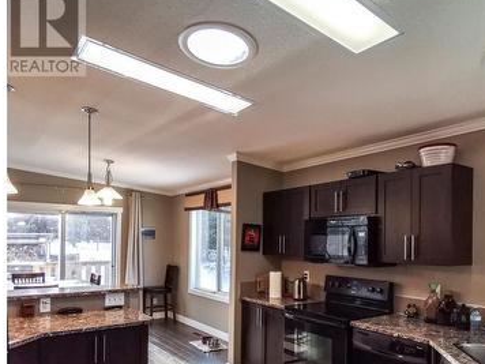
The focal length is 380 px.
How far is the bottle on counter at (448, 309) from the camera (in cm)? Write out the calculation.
Endpoints: (451, 293), (443, 325)
Physical size: about 25.8 cm
Size in pixels = sqrt((451 - 443)^2 + (325 - 293)^2) = 33 px
Distance from the camera = focal length * physical size / size in pixels = 380 * 25.8 / 33 = 297.1 cm
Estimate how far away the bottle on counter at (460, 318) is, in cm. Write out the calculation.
Endpoints: (460, 303), (460, 329)
Physical size: about 19.6 cm
Size in pixels = 329 - 303 = 26 px
Distance from the camera = focal length * physical size / size in pixels = 380 * 19.6 / 26 = 286.5 cm
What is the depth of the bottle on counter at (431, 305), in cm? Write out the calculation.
Endpoints: (436, 282), (428, 322)
Physical size: about 33.0 cm
Size in pixels = sqrt((436 - 428)^2 + (322 - 282)^2) = 41 px
Distance from the camera = focal length * physical size / size in pixels = 380 * 33.0 / 41 = 305.9 cm
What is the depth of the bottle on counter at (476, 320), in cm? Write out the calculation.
Endpoints: (475, 308), (475, 332)
Physical size: about 18.2 cm
Size in pixels = 332 - 308 = 24 px
Distance from the camera = focal length * physical size / size in pixels = 380 * 18.2 / 24 = 288.2 cm
